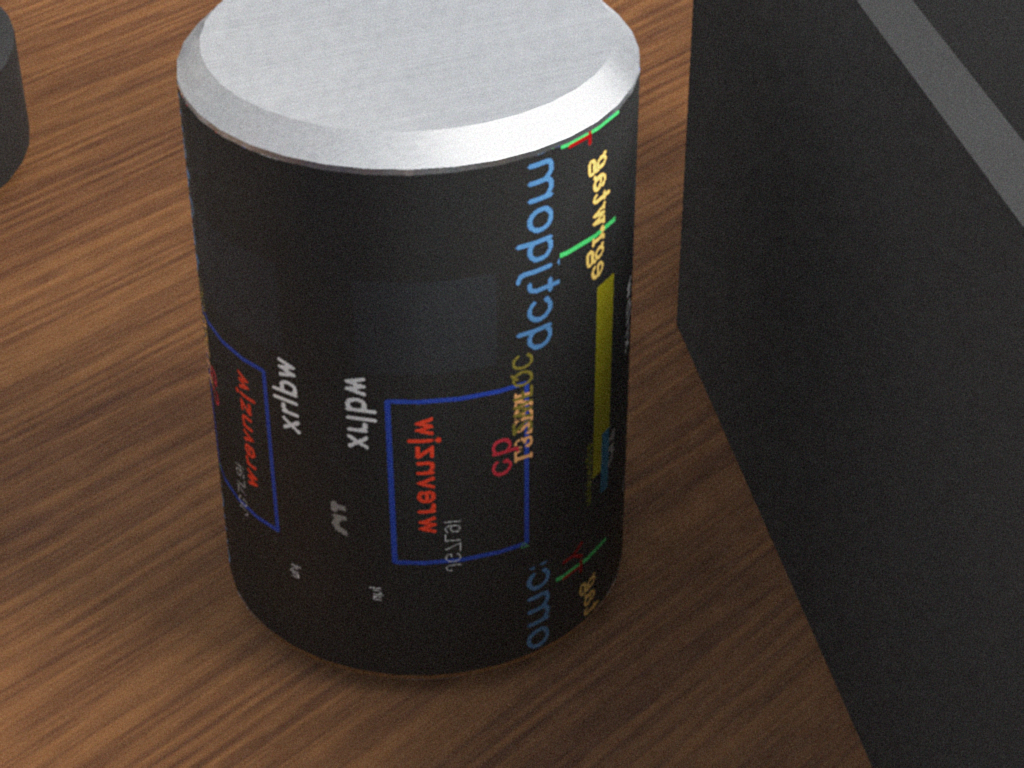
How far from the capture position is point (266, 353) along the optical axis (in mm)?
330

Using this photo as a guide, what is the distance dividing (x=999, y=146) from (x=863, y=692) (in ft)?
0.363

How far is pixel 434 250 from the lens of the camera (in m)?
0.310

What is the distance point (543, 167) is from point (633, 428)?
0.127 meters

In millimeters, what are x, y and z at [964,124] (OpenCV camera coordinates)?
(62, -35, 282)

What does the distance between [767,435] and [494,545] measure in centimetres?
7.1

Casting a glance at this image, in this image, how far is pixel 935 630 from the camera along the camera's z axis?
1.015 feet

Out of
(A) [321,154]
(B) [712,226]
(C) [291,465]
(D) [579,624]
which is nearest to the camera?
(A) [321,154]

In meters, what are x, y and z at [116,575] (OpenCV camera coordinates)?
(-0.075, 0.036, 0.390)

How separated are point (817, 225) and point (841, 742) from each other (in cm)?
8.8

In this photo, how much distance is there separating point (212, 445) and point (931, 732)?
0.169 meters

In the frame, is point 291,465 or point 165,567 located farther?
point 165,567

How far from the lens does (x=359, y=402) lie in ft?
1.072

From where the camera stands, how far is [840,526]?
35.2 cm

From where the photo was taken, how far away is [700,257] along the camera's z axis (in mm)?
429

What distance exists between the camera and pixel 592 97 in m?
0.314

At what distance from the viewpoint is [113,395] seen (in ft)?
1.432

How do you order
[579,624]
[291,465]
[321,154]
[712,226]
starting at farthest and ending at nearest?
1. [712,226]
2. [579,624]
3. [291,465]
4. [321,154]

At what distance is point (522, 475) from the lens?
1.117 feet

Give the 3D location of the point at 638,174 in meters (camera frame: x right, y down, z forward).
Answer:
(0.031, -0.052, 0.511)

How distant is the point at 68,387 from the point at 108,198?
0.258 feet

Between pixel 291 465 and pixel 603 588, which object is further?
pixel 603 588
